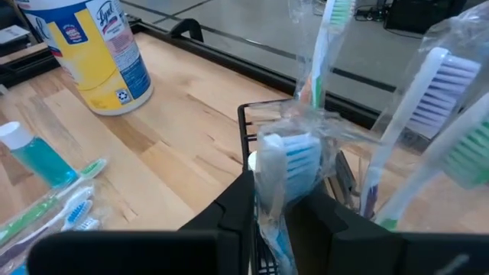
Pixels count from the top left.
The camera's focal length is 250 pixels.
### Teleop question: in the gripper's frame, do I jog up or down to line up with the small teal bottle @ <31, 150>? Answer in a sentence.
To aim directly at the small teal bottle @ <31, 150>, the end effector must shift, in its own frame, down.

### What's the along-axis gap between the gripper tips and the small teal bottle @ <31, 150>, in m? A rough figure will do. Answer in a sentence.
Only counting the approach direction, the small teal bottle @ <31, 150> is forward of the fingertip plane by 0.15 m.

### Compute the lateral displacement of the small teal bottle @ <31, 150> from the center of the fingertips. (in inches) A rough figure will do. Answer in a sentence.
The lateral offset of the small teal bottle @ <31, 150> from the gripper fingertips is 9 in to the left.

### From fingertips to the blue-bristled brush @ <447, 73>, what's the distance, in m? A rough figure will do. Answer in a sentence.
From the end effector fingertips to the blue-bristled brush @ <447, 73> it is 0.07 m.

